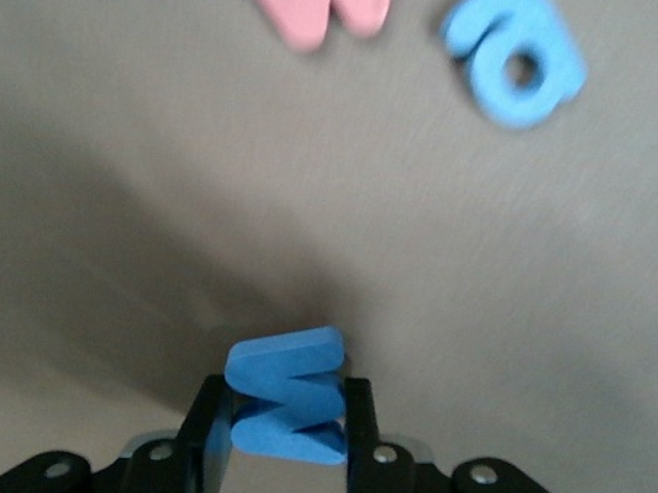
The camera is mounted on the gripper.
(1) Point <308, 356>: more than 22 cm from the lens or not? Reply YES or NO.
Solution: NO
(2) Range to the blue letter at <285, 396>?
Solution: 14.5 cm
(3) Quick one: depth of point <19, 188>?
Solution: 13.8 cm
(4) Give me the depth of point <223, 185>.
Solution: 14.1 cm
